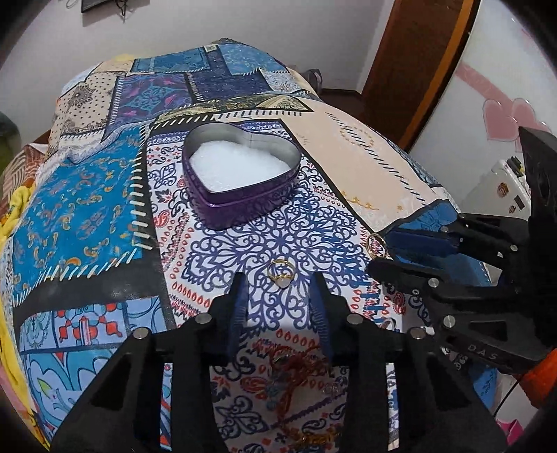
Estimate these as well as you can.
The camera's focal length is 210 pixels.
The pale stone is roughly two centimetres across.
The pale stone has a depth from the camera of fourteen centimetres.
